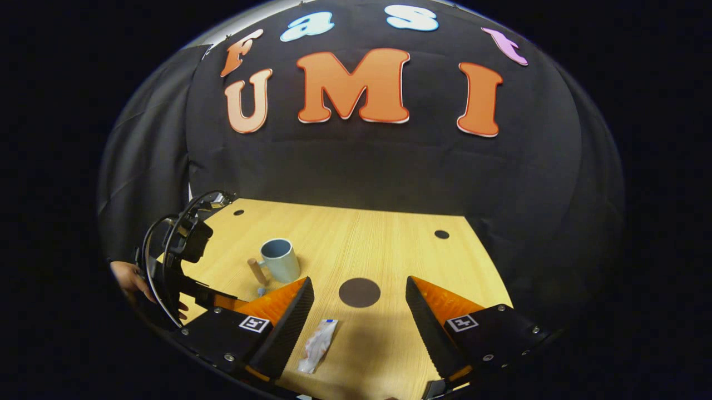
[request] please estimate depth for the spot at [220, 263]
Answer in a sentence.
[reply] Seen from the camera, the spot at [220, 263] lies at a depth of 39 cm.
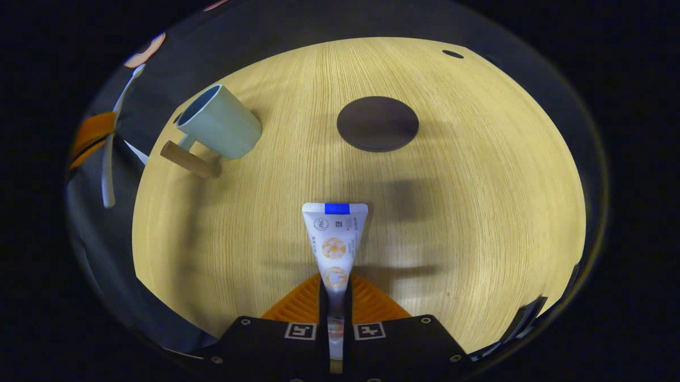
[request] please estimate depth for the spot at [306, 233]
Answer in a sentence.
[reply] Seen from the camera, the spot at [306, 233] lies at a depth of 18 cm.
